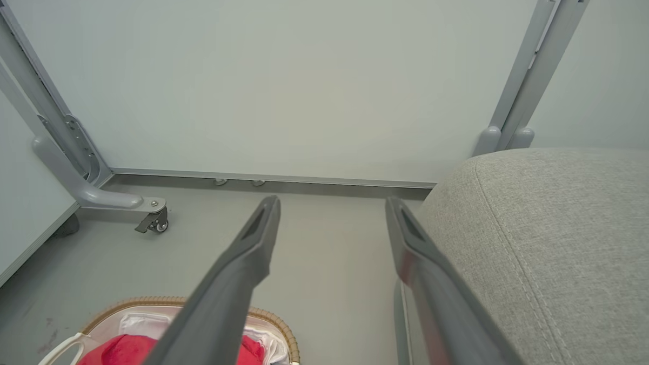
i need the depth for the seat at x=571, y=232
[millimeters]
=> 200 mm
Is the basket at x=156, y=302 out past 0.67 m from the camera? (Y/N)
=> N
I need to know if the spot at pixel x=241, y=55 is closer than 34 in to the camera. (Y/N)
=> Y
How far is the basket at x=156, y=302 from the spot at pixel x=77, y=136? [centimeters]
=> 54.7 cm
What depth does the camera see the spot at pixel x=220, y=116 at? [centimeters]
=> 58.6 cm
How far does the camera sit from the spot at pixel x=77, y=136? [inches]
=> 25.1 in
